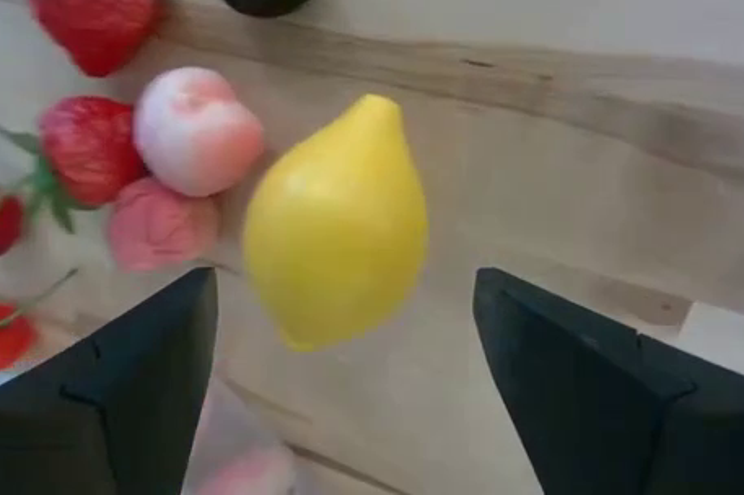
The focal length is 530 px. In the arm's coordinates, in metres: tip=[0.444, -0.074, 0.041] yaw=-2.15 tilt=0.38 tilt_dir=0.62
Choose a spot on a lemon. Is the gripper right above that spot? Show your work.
Lemon: pixel (332, 223)
Where the gripper would land: (369, 282)
Offset right in the image ≈ -0.007 m
Offset up in the image ≈ 0.013 m
Image right, in the arm's axes = (cos(yaw), sin(yaw)) = (cos(-2.15), sin(-2.15)) = (-0.547, -0.837)
Image up, in the arm's axes = (-sin(yaw), cos(yaw)) = (0.837, -0.547)
Move = offset right * image right + offset up * image up = -0.007 * (-0.547, -0.837) + 0.013 * (0.837, -0.547) = (0.015, -0.001) m
Goal = tip + move = (0.444, -0.074) + (0.015, -0.001) = (0.459, -0.075) m
Distance to move = sqrt(0.015^2 + (-0.001)^2) = 0.015 m
Lined up (within 0.02 m)? 0.015 < 0.02, so yes
